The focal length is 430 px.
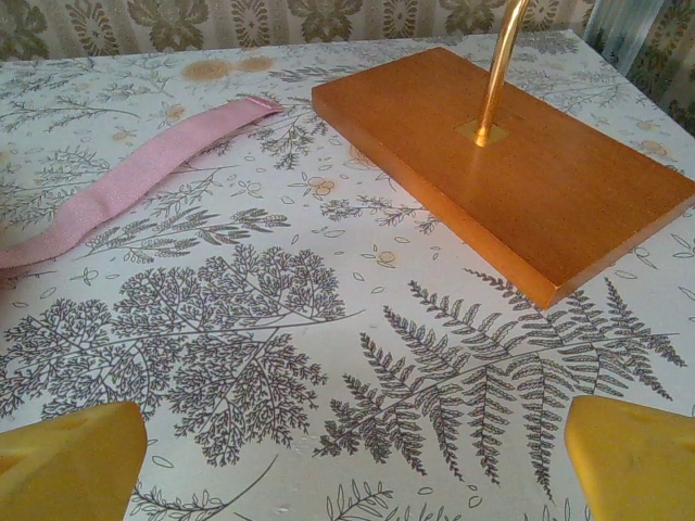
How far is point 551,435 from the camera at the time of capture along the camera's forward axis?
158mm

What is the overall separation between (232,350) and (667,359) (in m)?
0.19

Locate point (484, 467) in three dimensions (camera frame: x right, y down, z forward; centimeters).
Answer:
(4.8, 7.5, 15.2)

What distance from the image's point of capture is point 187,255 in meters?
0.22

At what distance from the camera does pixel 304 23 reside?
39.9cm

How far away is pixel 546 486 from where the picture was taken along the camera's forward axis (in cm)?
14.7

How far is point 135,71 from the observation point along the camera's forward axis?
35.2 cm

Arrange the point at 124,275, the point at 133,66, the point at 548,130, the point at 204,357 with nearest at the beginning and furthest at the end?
the point at 204,357, the point at 124,275, the point at 548,130, the point at 133,66

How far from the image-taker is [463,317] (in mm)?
193

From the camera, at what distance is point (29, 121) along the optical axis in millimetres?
304

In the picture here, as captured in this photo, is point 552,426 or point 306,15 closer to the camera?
point 552,426

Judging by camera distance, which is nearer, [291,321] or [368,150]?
[291,321]

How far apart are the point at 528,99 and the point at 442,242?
136 millimetres

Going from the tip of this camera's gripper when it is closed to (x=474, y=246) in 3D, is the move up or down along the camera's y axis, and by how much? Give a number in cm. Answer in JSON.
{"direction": "up", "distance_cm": 4.2}

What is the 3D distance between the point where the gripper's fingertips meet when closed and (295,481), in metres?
0.07

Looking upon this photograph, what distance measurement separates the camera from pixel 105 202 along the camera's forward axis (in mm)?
238

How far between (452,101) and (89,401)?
262 mm

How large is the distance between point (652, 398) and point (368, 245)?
0.456 feet

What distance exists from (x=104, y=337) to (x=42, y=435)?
0.12m

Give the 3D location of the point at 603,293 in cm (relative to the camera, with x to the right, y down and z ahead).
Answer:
(12.1, 1.6, 20.1)

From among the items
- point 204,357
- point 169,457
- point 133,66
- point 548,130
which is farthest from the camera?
point 133,66

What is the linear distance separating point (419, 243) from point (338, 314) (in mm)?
60

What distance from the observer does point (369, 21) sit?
40.4cm

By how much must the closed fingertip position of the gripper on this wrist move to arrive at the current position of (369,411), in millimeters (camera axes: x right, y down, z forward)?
(6, 24, 72)

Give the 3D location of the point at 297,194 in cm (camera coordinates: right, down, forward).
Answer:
(-3.1, -3.8, 24.9)

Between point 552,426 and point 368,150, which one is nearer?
point 552,426

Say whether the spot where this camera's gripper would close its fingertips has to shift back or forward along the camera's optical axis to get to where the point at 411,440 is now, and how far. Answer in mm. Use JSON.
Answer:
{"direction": "forward", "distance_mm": 65}
